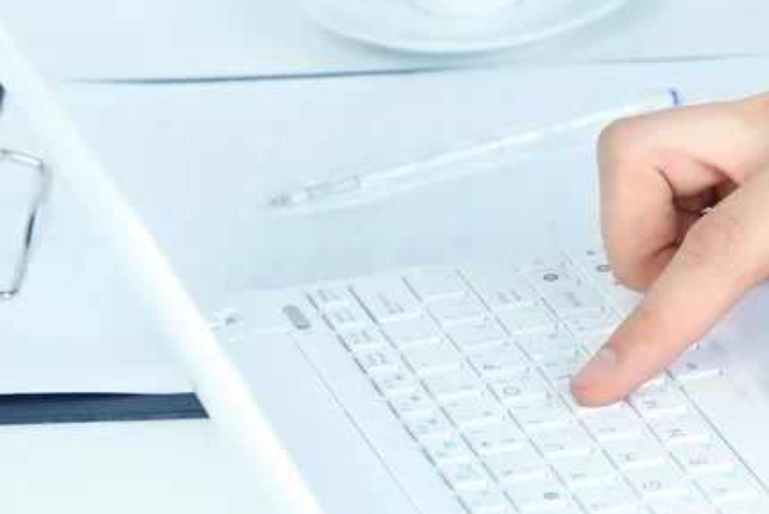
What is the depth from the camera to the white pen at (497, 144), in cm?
95.5
